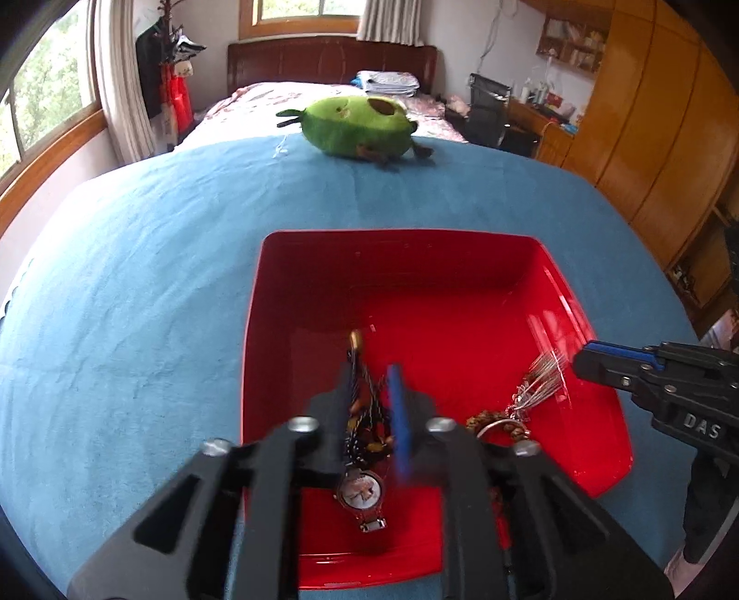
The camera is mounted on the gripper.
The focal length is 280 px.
From the viewpoint of this shot, is the spot at pixel <435, 515> under 30 centimeters away? Yes or no? Answer: yes
What's the spatial distance between the spot at pixel <543, 156> and the spot at pixel <309, 73>? Answer: 205.0 centimeters
Taking 40 centimeters as the threshold, is the spot at pixel <139, 284> beyond it from the camera? Yes or no? Answer: no
how far the spot at pixel <403, 130> from the spot at pixel <468, 394> Answer: 38.8 centimeters
